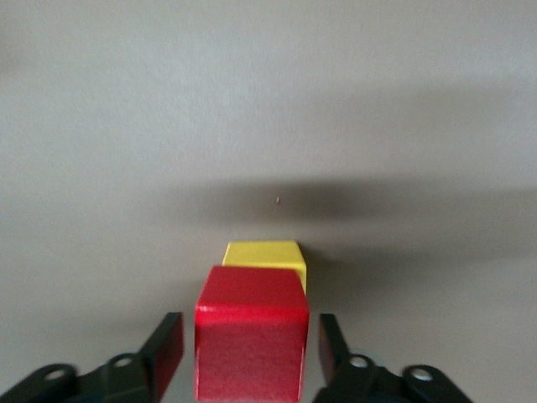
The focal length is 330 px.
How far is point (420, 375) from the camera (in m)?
0.10
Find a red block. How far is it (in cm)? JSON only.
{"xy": [252, 311], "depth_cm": 13.9}
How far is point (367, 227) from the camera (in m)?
0.24
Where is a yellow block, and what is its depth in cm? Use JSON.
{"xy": [250, 253], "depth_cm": 21.2}
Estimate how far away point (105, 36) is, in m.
0.21
